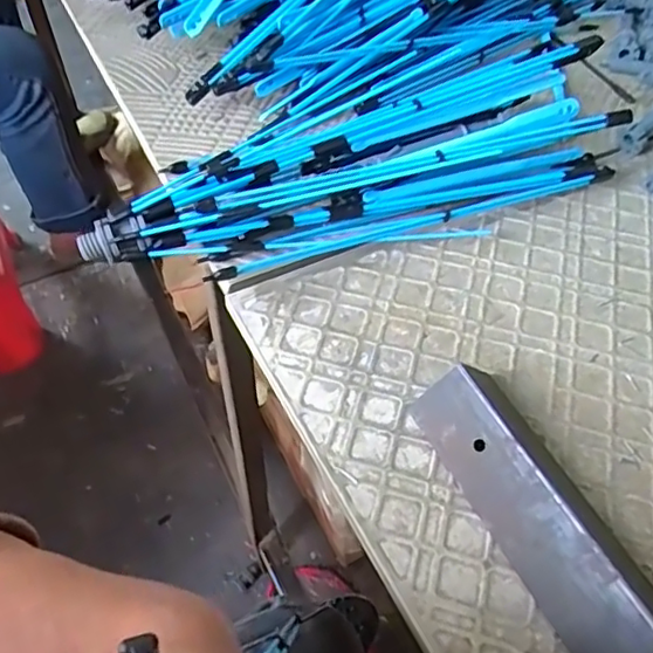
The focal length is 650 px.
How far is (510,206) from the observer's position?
41.2 centimetres

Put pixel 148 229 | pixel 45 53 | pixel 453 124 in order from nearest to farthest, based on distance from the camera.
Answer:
pixel 148 229 → pixel 453 124 → pixel 45 53

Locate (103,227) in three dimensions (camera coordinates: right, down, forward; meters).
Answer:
(-0.120, -0.053, 0.349)

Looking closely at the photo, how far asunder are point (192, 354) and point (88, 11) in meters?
0.721

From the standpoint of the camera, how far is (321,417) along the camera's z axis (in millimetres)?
318

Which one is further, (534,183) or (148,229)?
(534,183)

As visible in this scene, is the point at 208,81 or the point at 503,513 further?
the point at 208,81

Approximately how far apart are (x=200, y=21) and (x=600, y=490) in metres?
0.386

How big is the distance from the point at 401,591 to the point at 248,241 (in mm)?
202

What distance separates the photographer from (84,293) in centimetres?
135.0

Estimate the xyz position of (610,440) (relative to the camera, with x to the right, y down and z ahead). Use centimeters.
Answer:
(13.8, 5.5, 31.6)

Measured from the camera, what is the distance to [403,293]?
0.372 metres

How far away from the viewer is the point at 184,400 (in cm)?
116.0

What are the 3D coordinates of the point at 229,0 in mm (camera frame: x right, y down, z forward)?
(-67, -228, 453)

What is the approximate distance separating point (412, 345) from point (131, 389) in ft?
3.137

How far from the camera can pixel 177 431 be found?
3.833 feet

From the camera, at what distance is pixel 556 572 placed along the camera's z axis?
0.264 metres

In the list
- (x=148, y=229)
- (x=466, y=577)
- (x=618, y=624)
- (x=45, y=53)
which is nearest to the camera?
(x=618, y=624)

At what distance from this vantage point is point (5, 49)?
2.981ft

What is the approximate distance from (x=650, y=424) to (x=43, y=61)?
965mm

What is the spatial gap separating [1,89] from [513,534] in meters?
0.941

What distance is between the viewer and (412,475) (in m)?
0.303

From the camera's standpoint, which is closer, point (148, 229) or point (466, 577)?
point (466, 577)
